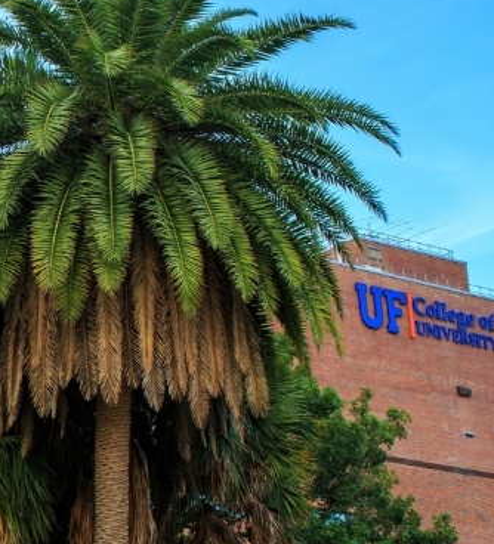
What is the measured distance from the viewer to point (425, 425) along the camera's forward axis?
245ft

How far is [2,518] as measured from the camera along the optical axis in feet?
67.1

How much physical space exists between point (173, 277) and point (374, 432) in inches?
534

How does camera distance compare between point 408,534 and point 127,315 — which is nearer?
point 127,315

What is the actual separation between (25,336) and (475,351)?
201 ft

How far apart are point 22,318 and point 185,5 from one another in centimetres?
511

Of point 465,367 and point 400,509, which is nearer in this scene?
point 400,509

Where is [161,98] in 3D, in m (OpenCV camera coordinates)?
(-1.15, -2.36, 19.96)

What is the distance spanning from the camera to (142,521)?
21245 mm

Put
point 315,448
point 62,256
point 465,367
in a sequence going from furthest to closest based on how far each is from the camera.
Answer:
point 465,367 > point 315,448 > point 62,256

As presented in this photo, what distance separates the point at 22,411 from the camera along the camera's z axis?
20747 mm

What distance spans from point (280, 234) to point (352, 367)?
52511 millimetres

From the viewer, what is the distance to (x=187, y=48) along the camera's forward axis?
2088 centimetres

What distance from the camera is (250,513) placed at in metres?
23.9

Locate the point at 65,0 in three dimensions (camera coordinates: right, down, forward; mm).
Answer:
(-2608, -3911, 21207)

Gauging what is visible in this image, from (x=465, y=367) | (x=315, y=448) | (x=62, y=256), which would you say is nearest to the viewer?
(x=62, y=256)

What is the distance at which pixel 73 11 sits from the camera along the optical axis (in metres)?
21.2

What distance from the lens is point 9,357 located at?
20116 millimetres

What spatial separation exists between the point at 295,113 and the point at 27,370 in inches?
206

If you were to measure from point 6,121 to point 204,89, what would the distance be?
284cm

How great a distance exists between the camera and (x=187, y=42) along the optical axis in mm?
20767

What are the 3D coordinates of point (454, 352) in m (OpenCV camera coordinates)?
(11.08, 4.30, 77.91)
